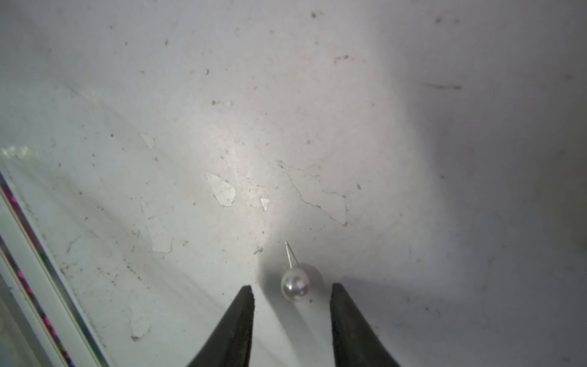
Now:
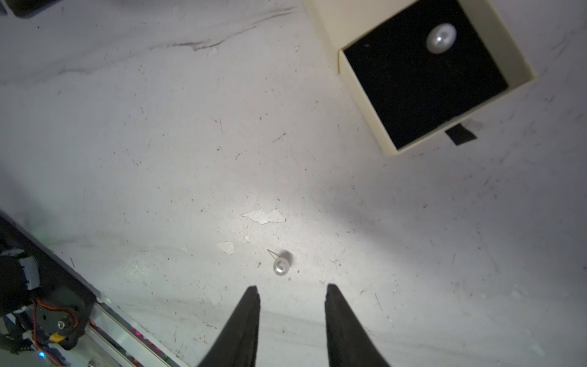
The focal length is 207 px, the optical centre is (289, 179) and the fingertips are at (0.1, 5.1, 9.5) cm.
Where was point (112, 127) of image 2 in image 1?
out of view
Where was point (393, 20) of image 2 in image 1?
out of view
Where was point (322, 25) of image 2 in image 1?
out of view
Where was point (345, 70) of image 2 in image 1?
out of view
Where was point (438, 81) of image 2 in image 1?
out of view
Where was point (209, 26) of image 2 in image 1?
out of view
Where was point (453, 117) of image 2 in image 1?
out of view
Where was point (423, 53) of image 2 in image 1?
out of view
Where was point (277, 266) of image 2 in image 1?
[291, 280]
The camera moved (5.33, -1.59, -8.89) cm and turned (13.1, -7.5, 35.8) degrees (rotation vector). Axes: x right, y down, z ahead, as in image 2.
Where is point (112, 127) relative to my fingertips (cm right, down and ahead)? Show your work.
In image 1: out of view, so can't triangulate
Depth by eye ≈ 21.6 cm
Right of the camera ≈ -18.6 cm
Down from the camera ≈ -5.1 cm
Offset = (right, down, depth) - fingertips = (-18.6, -5.1, 21.6) - (0.1, 5.1, 9.5) = (-18.7, -10.2, 12.1) cm
Is that point where the fingertips would close? no
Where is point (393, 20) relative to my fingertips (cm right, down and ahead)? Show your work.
In image 1: out of view, so can't triangulate
Depth by eye ≈ 12.8 cm
Right of the camera ≈ 6.4 cm
Down from the camera ≈ -9.2 cm
Offset = (right, down, depth) - fingertips = (6.4, -9.2, 12.8) - (0.1, 5.1, 9.5) = (6.3, -14.3, 3.3) cm
Is that point where the fingertips would close? no
